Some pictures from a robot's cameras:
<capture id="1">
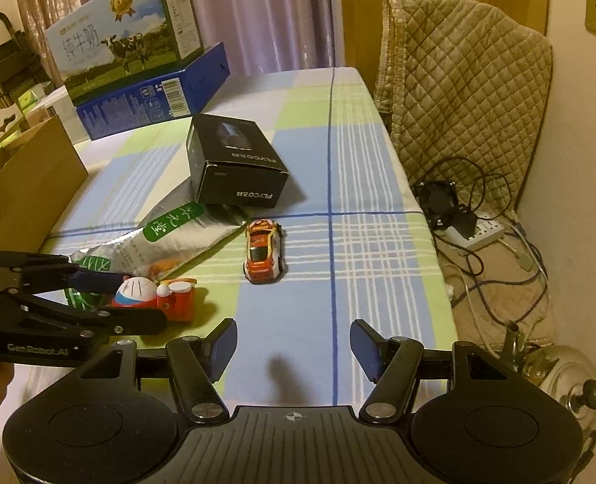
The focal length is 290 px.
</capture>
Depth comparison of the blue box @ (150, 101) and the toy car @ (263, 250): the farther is the blue box.
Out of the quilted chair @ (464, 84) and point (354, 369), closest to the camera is point (354, 369).
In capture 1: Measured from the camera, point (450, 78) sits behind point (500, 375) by four hundred eleven millimetres.
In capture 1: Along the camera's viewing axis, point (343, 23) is four hundred eighty-six millimetres out.
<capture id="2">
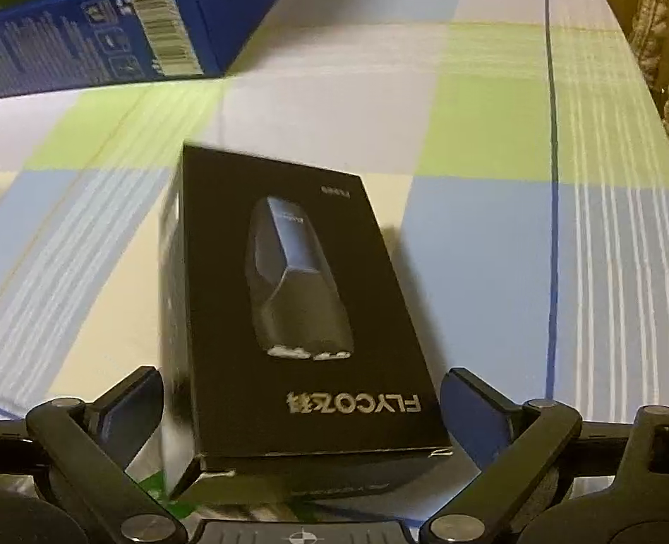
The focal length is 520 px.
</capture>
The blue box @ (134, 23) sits three hundred thirty-four millimetres from the camera.
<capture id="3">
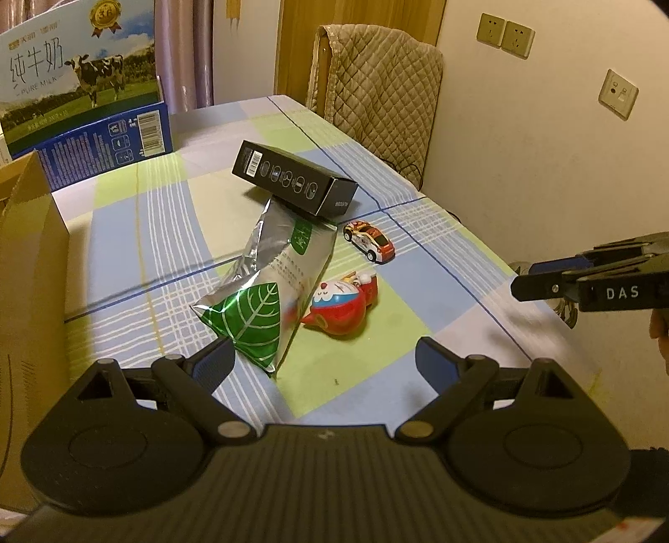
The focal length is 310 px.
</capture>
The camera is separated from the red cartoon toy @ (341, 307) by two hundred thirty-eight millimetres.
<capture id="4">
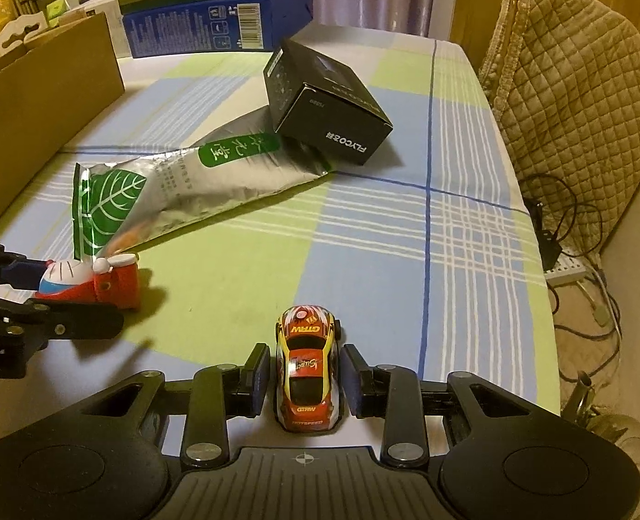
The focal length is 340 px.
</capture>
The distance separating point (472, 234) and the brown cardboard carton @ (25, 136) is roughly four hundred thirty-one millimetres.
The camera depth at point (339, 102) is two hundred eighteen millimetres.
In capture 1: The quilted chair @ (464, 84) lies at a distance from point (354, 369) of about six hundred six millimetres.
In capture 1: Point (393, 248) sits two hundred forty-four millimetres from the camera.
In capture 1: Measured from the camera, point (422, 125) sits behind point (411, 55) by eighty-six millimetres.
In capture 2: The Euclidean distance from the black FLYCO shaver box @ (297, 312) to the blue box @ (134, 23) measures two hundred ninety-eight millimetres.
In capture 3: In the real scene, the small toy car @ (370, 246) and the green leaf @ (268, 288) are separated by one hundred thirty-one millimetres, point to point.
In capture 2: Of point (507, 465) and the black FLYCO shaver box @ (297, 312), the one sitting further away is the black FLYCO shaver box @ (297, 312).
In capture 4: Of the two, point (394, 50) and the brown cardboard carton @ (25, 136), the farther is point (394, 50).
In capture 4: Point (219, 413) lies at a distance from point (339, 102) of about two hundred eight millimetres.
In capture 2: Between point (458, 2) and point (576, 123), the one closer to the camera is point (576, 123).
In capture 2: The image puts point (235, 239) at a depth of one hundred fifty-nine millimetres.
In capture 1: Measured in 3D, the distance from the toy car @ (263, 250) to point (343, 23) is five hundred forty millimetres.
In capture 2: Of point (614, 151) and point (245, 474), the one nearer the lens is point (245, 474).
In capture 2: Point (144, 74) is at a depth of three hundred seventy-four millimetres.
